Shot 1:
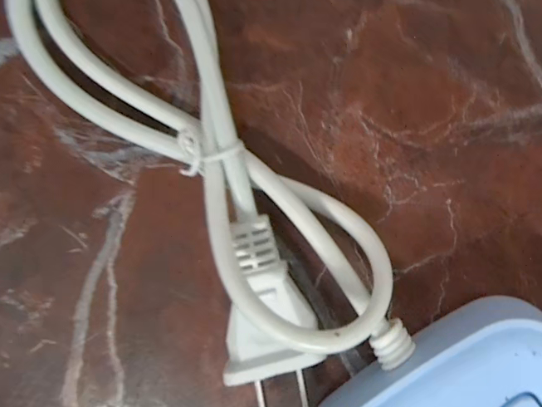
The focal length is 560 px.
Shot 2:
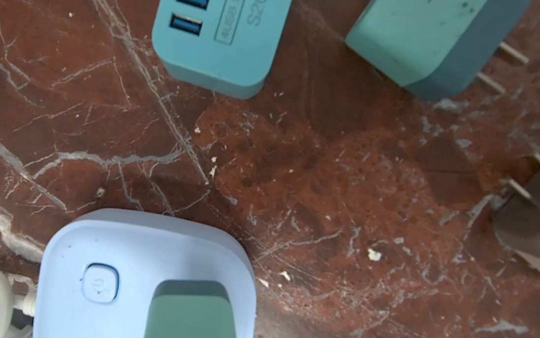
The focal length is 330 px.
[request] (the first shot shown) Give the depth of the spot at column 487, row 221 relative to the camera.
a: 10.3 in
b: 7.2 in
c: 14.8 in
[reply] b
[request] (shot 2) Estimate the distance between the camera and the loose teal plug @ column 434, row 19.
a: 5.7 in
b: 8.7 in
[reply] a
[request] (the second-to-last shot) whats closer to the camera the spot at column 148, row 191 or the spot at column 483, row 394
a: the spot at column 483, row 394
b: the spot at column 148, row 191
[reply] a
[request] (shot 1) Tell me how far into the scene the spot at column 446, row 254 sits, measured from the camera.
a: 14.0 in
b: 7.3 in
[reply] b
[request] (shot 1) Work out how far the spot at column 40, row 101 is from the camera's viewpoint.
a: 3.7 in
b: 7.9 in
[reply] b
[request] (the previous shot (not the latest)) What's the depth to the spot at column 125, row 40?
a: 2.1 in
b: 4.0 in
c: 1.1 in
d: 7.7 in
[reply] d
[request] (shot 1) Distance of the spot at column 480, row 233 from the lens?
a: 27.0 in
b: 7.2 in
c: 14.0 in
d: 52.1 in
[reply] b
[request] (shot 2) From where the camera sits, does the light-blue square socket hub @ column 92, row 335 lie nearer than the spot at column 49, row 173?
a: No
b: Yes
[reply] b
